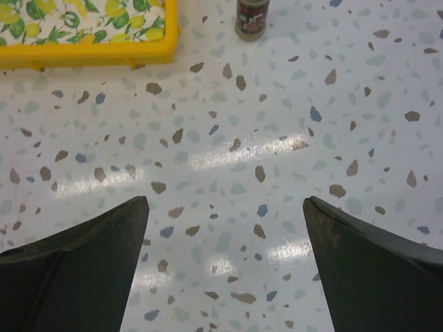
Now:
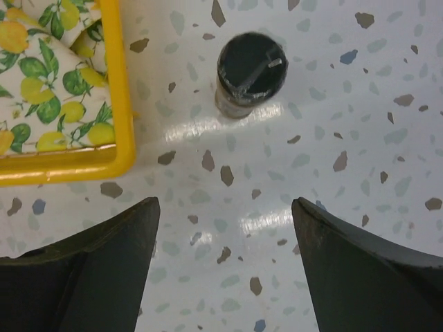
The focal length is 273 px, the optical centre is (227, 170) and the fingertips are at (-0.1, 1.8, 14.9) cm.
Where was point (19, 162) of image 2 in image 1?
[97, 47]
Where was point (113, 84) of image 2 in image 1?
out of view
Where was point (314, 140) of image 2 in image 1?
[309, 59]
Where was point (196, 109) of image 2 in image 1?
[220, 34]
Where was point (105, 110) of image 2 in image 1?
[158, 20]
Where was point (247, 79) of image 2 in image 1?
out of view
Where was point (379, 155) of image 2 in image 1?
[363, 73]
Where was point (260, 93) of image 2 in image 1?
out of view
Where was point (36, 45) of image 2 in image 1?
out of view
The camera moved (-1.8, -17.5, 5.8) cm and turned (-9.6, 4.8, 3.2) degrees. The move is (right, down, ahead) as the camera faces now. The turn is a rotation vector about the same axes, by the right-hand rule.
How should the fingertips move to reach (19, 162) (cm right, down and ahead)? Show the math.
Same point in image 1: (97, 47)
Lens distortion: small
Without the rotation = (97, 47) rotated by (9.6, -4.8, -3.2) degrees = (44, -12)
Disparity in y = -12 − 162 = -174 px
Pixels from centre = -12 − 170 = -182 px
Depth = (focal length × move down − pixels from centre × move ahead) ÷ disparity = (273 × (-17.5) − (-182) × 5.8) ÷ (-174) = (-4777.5 − (-1055.6)) ÷ (-174) = -3721.9 ÷ (-174) = 21.4 cm
Right of the camera ≈ -16.5 cm
Down from the camera ≈ -0.6 cm
Offset = (right, down, depth) − fingertips = (-16.5, -0.6, 21.4) − (-0.1, 1.8, 14.9) = (-16.4, -2.4, 6.5) cm
Would closing now pinch that exact spot? no
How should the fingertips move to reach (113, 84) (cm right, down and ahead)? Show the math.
Same point in image 1: out of view, so can't triangulate
Depth ≈ 19.4 cm
Right of the camera = (x − centre x) × depth ÷ focal length = (113 − 227) × 19.4 ÷ 273 = -8.1 cm
Down from the camera = (y − centre y) × depth ÷ focal length = (84 − 170) × 19.4 ÷ 273 = -6.1 cm
Offset = (right, down, depth) − fingertips = (-8.1, -6.1, 19.4) − (-0.1, 1.8, 14.9) = (-8.0, -7.9, 4.5) cm
Would closing now pinch that exact spot? no
